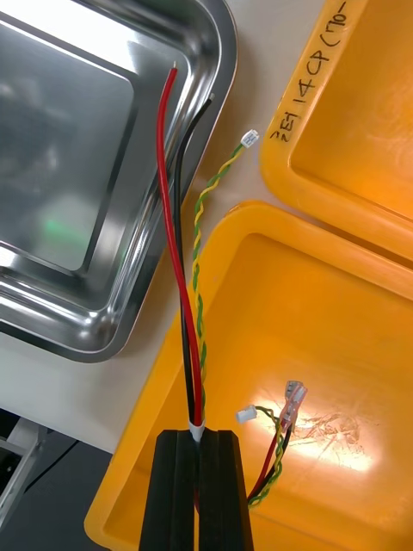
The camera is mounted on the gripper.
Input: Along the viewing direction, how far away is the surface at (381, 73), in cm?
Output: roughly 20.2 centimeters
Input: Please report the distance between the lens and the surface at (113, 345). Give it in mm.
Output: roughly 254 millimeters
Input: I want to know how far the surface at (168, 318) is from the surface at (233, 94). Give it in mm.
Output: roughly 168 millimeters
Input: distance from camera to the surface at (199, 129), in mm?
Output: roughly 196 millimeters
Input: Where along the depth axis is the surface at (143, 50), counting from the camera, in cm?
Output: roughly 20.9 centimeters
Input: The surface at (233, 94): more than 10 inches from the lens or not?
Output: no
